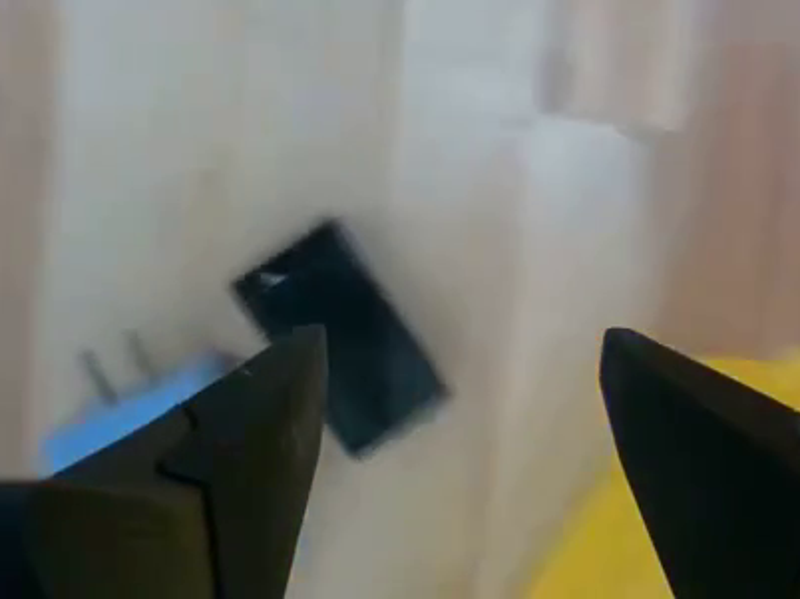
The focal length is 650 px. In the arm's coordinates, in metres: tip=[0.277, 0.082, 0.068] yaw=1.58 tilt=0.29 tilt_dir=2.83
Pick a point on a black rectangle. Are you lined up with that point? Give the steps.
Black rectangle: at (345, 347)
Spot straight below the gripper: (414, 280)
Gap right in the picture ~ -0.020 m
Gap up in the picture ~ -0.016 m
Picture right, in the arm's axes = (cos(yaw), sin(yaw)) = (cos(1.58), sin(1.58)) = (-0.009, 1.000)
Picture up, in the arm's axes = (-sin(yaw), cos(yaw)) = (-1.000, -0.009)
Move = gap right * picture right + gap up * picture up = -0.020 * (-0.009, 1.000) + (-0.016) * (-1.000, -0.009) = (0.016, -0.020) m
New position = tip + move = (0.277, 0.082) + (0.016, -0.020) = (0.293, 0.062) m
Length of the move = sqrt(0.016**2 + (-0.020)**2) = 0.026 m
Lined up (within 0.02 m)? 0.026 >= 0.02, so no
